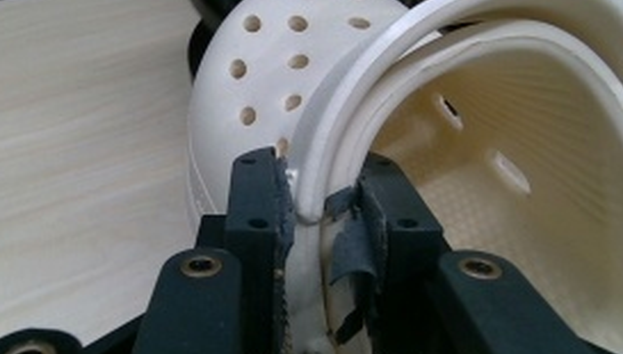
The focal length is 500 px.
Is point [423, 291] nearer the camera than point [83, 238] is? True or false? true
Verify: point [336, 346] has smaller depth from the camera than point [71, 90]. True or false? true
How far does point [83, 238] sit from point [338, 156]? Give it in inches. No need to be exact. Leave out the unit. 9
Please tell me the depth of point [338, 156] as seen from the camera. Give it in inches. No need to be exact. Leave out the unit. 4
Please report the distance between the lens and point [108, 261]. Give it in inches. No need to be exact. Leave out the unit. 11
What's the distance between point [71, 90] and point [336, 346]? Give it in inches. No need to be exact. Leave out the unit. 14
